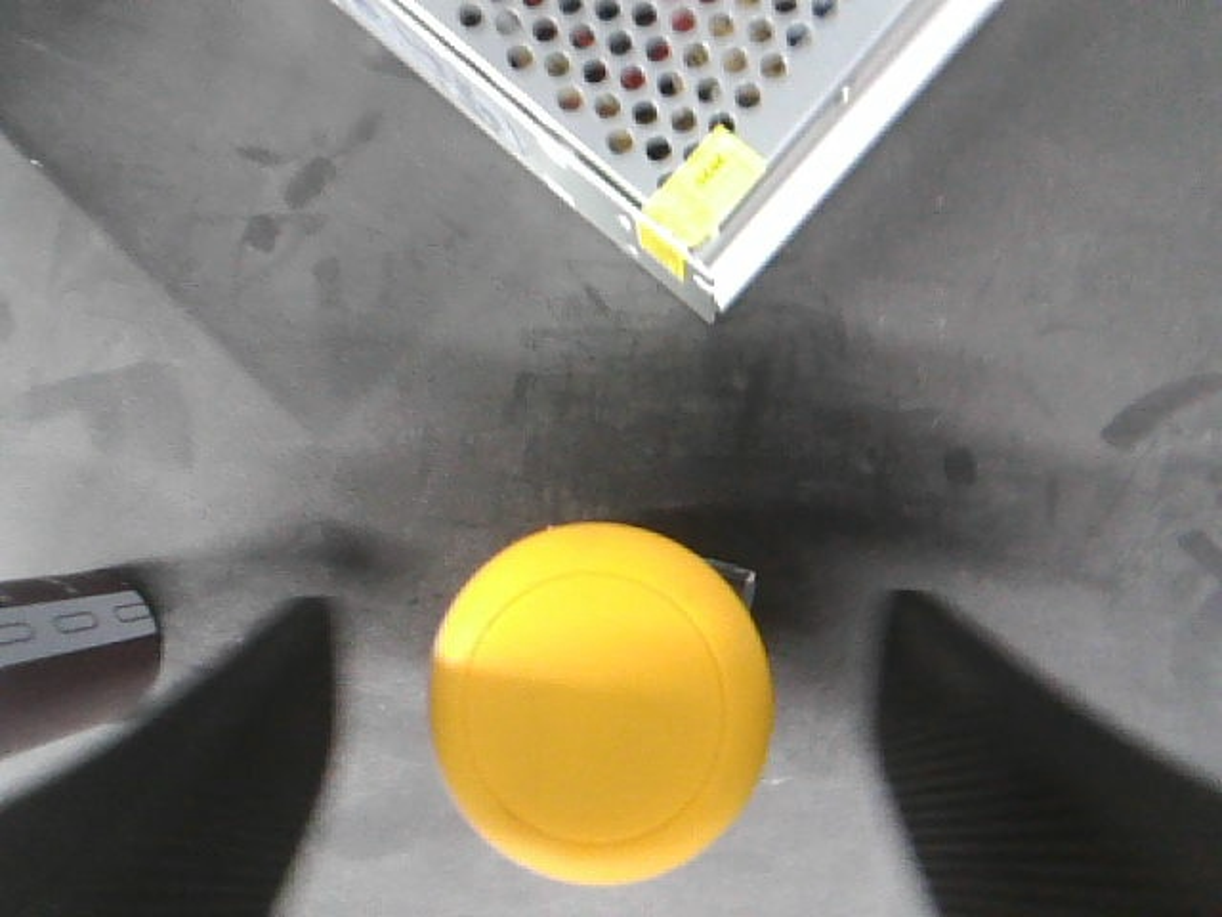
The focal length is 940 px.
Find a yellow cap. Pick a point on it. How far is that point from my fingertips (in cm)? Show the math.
Where the fingertips would meet: pixel (609, 662), depth ~ 12.0 cm
Yellow cap: pixel (604, 688), depth ~ 11.0 cm
Forward = object depth - fingertip depth = 11.0 - 12.0 = -1.0 cm
Right of the fingertips ~ -0.1 cm
Down from the fingertips ~ 0.0 cm
Total distance = sqrt(forward**2 + right**2 + down**2) = sqrt((-1.0)**2 + (-0.1)**2 + 0.0**2) = 1.0 cm
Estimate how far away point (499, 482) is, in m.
0.191
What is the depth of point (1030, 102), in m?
0.189
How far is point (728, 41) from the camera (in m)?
0.157
